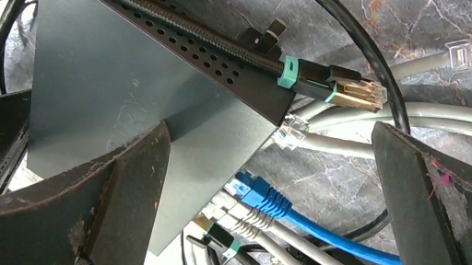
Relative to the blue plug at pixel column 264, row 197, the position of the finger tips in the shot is higher.
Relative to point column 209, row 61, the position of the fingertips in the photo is lower.
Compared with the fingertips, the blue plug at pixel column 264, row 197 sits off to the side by 0.4cm left.
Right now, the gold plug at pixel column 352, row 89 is 3.8cm from the gripper tips.
